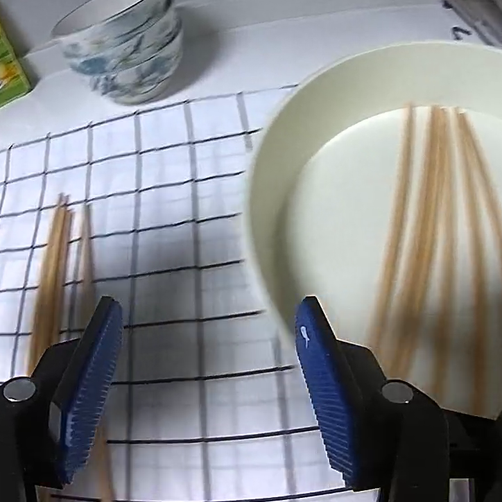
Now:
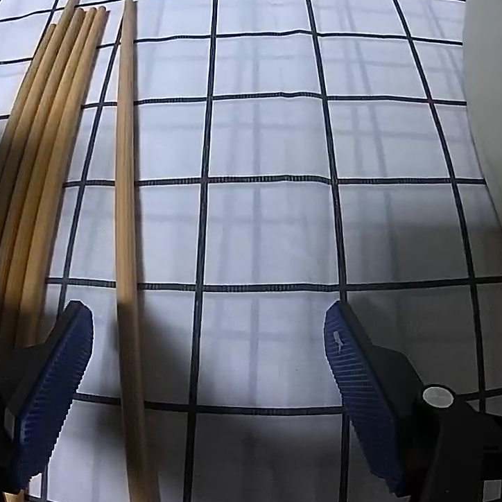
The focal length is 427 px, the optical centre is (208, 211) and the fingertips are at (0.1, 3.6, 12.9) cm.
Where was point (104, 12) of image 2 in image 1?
[71, 213]
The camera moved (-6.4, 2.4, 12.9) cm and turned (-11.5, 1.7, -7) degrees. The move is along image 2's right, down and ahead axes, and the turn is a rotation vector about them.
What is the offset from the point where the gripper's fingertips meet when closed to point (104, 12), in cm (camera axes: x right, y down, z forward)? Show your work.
Match in image 1: (71, 213)
Lens distortion: too large to triangulate
Depth by eye ≈ 20.1 cm
Right of the camera ≈ -5.4 cm
Down from the camera ≈ -10.4 cm
From the fingertips = (right, down, depth) − fingertips = (-5.4, -10.4, 20.1) − (0.1, 3.6, 12.9) = (-5.5, -14.0, 7.2) cm
Between the fingers? no
